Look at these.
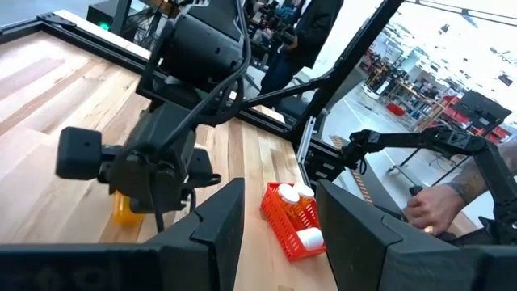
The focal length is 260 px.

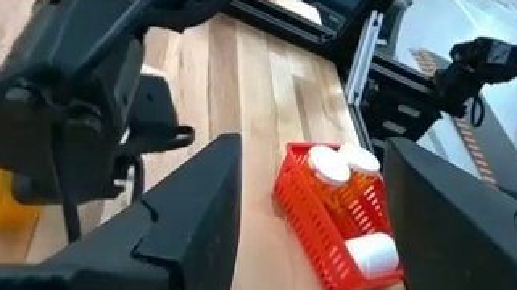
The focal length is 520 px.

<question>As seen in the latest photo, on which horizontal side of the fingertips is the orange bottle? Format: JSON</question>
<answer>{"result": "left"}</answer>
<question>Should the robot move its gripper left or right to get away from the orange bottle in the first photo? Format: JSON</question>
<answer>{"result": "right"}</answer>
